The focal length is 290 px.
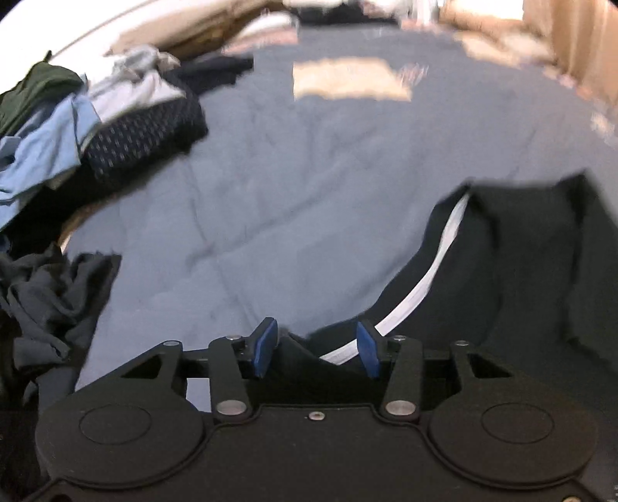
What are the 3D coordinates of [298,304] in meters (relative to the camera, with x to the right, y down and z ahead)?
(-0.013, 0.033, 0.190)

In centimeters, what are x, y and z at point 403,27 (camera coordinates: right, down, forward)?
(30.0, -80.6, 75.0)

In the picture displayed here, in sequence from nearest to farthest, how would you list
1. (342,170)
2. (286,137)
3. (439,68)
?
1. (342,170)
2. (286,137)
3. (439,68)

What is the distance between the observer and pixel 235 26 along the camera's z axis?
28.52 inches

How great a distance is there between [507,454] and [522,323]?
0.150 m

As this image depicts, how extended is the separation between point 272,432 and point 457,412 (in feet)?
0.132

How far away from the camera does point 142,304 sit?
7.65 inches

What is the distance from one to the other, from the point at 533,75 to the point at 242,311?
2.687 ft

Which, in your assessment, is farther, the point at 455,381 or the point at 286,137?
the point at 286,137

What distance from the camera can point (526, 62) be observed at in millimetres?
552

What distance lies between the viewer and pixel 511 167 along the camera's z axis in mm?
259

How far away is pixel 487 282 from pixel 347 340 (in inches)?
4.02

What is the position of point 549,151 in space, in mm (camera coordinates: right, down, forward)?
(304, -136, 269)

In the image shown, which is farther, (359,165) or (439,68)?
(439,68)

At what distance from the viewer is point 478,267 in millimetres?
175

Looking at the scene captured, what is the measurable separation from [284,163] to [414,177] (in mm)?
133

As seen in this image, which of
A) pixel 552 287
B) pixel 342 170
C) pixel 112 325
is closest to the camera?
pixel 552 287

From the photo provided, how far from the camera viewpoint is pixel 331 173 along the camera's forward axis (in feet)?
0.893

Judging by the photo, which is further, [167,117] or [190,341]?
[167,117]

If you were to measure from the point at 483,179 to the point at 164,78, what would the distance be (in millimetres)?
491

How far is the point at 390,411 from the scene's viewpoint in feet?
0.187

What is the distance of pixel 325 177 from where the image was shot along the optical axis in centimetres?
26.9

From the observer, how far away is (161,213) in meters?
0.260
